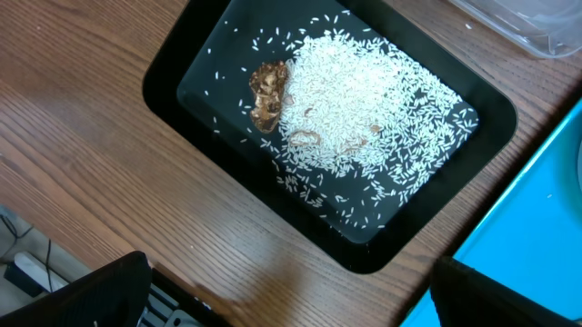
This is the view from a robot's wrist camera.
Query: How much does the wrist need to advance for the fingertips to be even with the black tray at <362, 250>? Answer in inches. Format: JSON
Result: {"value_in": 5.9}
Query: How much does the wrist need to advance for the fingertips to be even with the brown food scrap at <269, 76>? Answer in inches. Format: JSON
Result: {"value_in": 7.5}
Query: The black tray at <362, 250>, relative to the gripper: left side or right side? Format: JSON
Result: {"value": "right"}
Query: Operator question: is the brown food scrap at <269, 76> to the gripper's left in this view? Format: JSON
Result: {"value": true}
